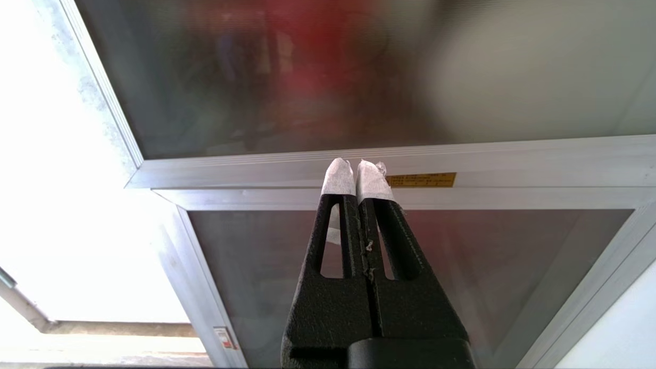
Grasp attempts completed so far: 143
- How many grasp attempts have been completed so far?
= So far, 143 grasp attempts have been completed.
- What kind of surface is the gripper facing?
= Framed, see-through dark panels
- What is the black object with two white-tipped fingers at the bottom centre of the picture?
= It is a robot gripper.
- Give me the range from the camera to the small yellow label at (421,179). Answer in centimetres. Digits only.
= 37.0
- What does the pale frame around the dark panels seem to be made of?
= The frame seems to be made of metal, possibly aluminium.
